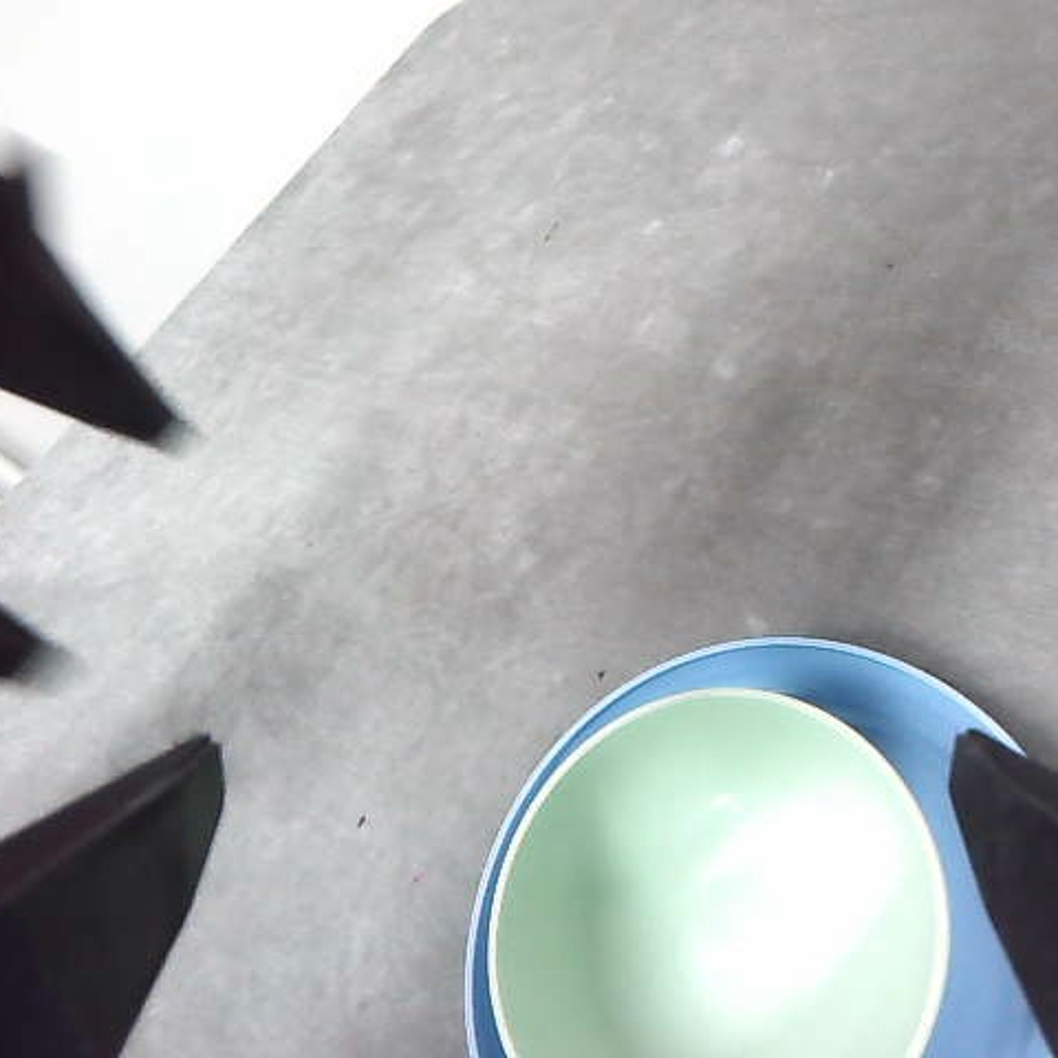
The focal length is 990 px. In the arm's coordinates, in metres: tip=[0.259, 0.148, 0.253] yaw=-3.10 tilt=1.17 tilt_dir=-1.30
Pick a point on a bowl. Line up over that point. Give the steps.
Bowl: pixel (719, 882)
Spot straight below the gripper: below the image
Error right in the image ≈ -0.063 m
Error up in the image ≈ 0.080 m
Image right, in the arm's axes = (cos(yaw), sin(yaw)) = (cos(-3.10), sin(-3.10)) = (-0.999, -0.042)
Image up, in the arm's axes = (-sin(yaw), cos(yaw)) = (0.042, -0.999)
Move = error right * image right + error up * image up = -0.063 * (-0.999, -0.042) + 0.080 * (0.042, -0.999) = (0.066, -0.077) m
Target = tip + move = (0.259, 0.148) + (0.066, -0.077) = (0.325, 0.071) m
Length of the move = sqrt(0.066^2 + (-0.077)^2) = 0.101 m
Lined up already (within 0.02 m)? 0.101 >= 0.02, so no
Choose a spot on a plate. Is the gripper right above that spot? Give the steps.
Plate: pixel (746, 662)
Spot straight below the gripper: below the image
Error right in the image ≈ -0.037 m
Error up in the image ≈ 0.149 m
Image right, in the arm's axes = (cos(yaw), sin(yaw)) = (cos(-3.10), sin(-3.10)) = (-0.999, -0.042)
Image up, in the arm's axes = (-sin(yaw), cos(yaw)) = (0.042, -0.999)
Move = error right * image right + error up * image up = -0.037 * (-0.999, -0.042) + 0.149 * (0.042, -0.999) = (0.043, -0.147) m
Target = tip + move = (0.259, 0.148) + (0.043, -0.147) = (0.302, 0.001) m
Length of the move = sqrt(0.043^2 + (-0.147)^2) = 0.153 m
Lined up (within 0.02 m)? 0.153 >= 0.02, so no
